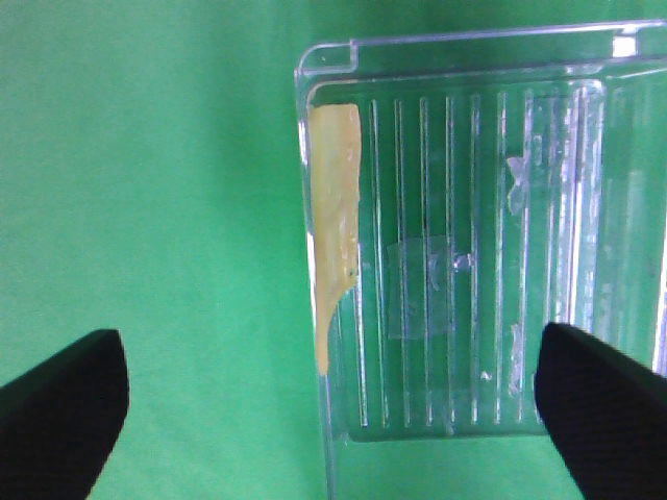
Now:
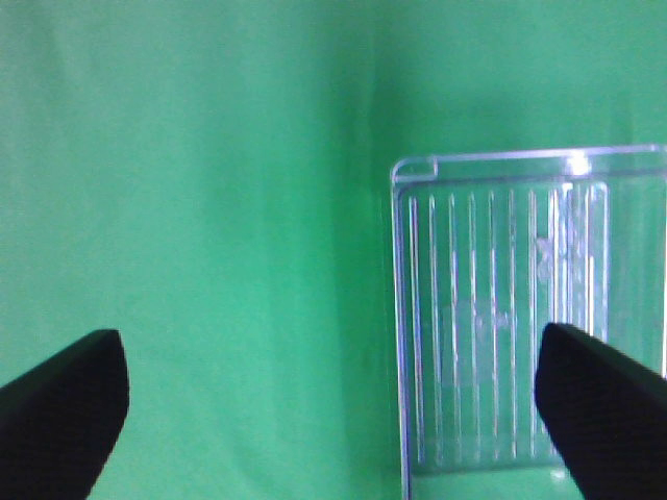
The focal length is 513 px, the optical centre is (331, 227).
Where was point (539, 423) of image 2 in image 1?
[506, 382]
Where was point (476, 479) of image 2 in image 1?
[430, 445]
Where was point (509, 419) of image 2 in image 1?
[468, 377]
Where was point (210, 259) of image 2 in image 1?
[91, 187]
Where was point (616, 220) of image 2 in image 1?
[613, 131]
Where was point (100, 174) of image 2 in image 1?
out of view
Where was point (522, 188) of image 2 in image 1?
[490, 89]
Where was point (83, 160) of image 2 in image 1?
out of view
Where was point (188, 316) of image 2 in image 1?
[71, 257]
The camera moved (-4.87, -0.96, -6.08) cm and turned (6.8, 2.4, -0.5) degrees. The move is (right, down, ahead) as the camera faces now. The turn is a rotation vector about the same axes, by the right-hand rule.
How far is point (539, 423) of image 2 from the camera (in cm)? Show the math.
Match in image 1: (506, 382)
Lens distortion: small
Without the rotation = (506, 382) rotated by (-6.8, -2.4, 0.5) degrees = (488, 450)
Disparity in x = 488 - 539 = -51 px
Pixels from centre = 488 - 331 = 157 px
Depth = (focal length × move right - pixels from centre × move ahead) / disparity = (513 × (-4.87) - 157 × (-6.08)) / (-51) = (-2498.31 - (-954.56)) / (-51) = -1543.75 / (-51) = 30.3 cm
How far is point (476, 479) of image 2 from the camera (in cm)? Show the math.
Match in image 1: (430, 445)
Lens distortion: small
Without the rotation = (430, 445) rotated by (-6.8, -2.4, 0.5) degrees = (411, 520)
Disparity in x = 411 - 476 = -65 px
Pixels from centre = 411 - 331 = 80 px
Depth = (focal length × move right - pixels from centre × move ahead) / disparity = (513 × (-4.87) - 80 × (-6.08)) / (-65) = (-2498.31 - (-486.4)) / (-65) = -2011.91 / (-65) = 31.0 cm
